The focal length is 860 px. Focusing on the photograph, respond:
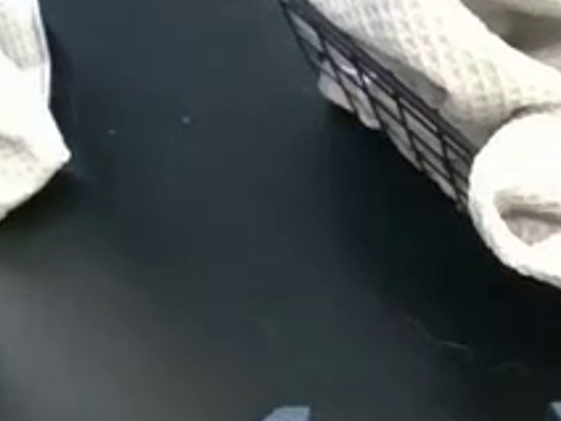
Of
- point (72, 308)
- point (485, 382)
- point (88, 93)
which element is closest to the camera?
point (485, 382)

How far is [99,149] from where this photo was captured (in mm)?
533

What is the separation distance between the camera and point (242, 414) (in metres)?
0.437

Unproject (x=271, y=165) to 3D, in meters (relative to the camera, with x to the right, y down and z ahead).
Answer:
(-0.004, -0.025, 0.511)

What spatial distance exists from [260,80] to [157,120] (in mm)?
67

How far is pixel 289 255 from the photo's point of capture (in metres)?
0.479

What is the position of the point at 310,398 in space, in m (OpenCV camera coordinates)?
(0.016, 0.096, 0.436)

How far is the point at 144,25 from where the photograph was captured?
0.579 meters

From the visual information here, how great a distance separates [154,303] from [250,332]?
0.056 m

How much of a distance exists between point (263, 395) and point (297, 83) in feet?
0.650

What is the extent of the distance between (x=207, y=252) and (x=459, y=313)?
5.62 inches

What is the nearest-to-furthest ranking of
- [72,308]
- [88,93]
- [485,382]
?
1. [485,382]
2. [72,308]
3. [88,93]

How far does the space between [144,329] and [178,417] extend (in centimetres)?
5.4

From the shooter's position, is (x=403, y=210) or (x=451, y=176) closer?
(x=451, y=176)

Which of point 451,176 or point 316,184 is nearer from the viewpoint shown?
point 451,176

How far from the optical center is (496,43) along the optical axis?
0.349m

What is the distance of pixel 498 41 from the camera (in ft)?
1.146

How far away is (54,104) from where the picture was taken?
0.556 m

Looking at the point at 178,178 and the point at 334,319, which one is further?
the point at 178,178

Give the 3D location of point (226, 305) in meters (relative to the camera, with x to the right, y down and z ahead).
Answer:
(-0.029, 0.052, 0.469)

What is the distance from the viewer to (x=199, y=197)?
1.661ft

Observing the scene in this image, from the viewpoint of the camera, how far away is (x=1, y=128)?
495 mm

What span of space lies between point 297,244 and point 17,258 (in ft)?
0.520
